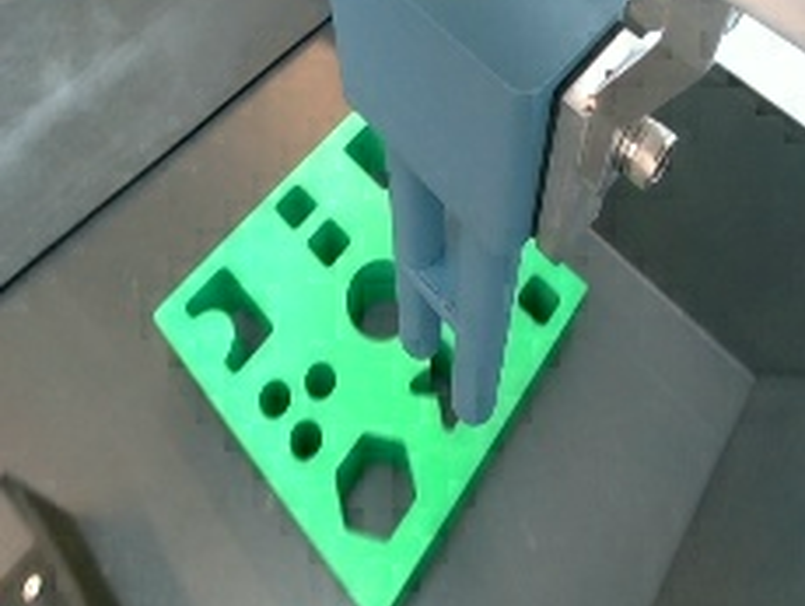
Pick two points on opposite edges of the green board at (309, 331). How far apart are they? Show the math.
True span ≈ 23.5 cm
Endpoints: (208, 258), (486, 459)
Apparent span = √((486 − 208)² + (459 − 258)²) = 343 px
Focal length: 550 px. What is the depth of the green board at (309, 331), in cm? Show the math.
Depth = focal length × true span ÷ apparent span = 550 × 23.5 ÷ 343 = 37.7 cm
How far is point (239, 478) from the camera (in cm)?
39.7
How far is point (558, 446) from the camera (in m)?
0.412
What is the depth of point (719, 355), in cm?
44.9
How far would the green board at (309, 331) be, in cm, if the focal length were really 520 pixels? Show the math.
Depth = focal length × true span ÷ apparent span = 520 × 23.5 ÷ 343 = 35.6 cm
